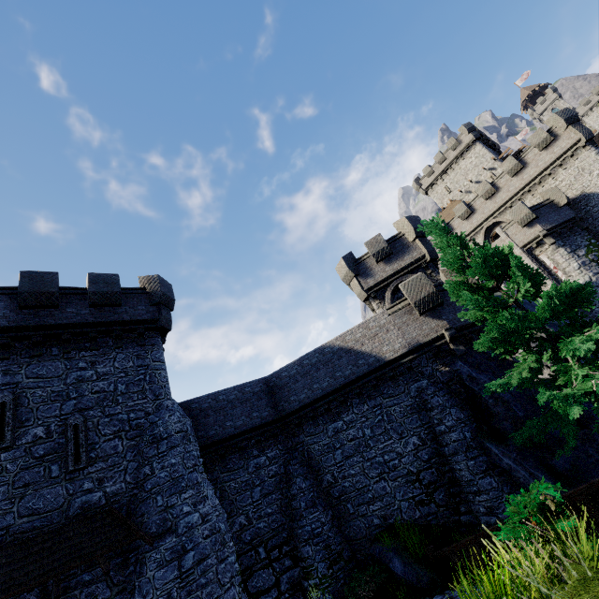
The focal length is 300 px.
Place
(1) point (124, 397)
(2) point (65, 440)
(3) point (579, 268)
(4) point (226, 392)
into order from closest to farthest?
1. (2) point (65, 440)
2. (1) point (124, 397)
3. (4) point (226, 392)
4. (3) point (579, 268)

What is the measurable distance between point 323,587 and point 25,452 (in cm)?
1309

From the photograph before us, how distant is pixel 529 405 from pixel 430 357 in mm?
4306

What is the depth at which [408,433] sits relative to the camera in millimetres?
14742

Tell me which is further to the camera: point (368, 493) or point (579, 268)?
point (579, 268)

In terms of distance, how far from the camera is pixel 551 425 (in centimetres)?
920

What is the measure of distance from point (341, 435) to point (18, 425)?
45.6ft

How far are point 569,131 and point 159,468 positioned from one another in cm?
4106

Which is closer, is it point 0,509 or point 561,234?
point 0,509

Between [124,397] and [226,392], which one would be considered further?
[226,392]

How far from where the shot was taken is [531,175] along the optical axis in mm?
30031

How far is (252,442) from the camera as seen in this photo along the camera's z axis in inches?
656

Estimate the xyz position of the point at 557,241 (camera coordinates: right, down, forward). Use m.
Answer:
(22.34, -5.07, 25.95)

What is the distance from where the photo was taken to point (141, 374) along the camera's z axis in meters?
14.4

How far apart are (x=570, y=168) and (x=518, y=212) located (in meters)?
7.20

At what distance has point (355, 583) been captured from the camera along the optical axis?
478 inches

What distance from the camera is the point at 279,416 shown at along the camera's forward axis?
57.0 feet

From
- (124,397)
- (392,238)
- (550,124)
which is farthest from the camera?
(550,124)

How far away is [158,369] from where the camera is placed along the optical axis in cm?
1495

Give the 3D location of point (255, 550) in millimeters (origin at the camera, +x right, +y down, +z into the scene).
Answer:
(-2091, 11819, 14086)

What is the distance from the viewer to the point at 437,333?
15.1 meters

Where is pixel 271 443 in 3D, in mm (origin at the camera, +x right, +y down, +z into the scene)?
(-1559, 8110, 16906)

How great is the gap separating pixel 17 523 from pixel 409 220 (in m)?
24.2
